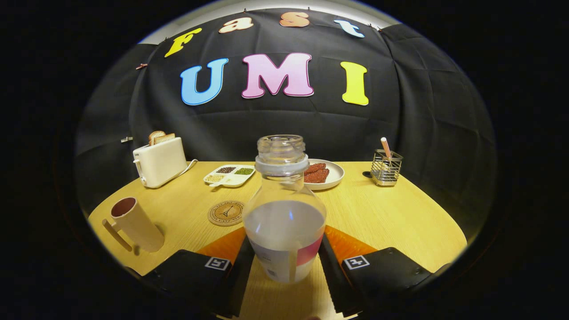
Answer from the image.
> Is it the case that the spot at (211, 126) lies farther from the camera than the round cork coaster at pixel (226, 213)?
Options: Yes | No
Yes
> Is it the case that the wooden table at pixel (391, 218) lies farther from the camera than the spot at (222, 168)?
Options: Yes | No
No
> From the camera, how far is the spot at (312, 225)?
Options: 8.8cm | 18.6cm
8.8cm
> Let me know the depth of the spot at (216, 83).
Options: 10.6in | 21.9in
21.9in
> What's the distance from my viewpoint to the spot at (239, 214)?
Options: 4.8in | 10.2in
10.2in
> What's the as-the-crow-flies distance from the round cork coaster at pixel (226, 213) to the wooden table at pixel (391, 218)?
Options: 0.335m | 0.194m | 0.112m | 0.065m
0.335m
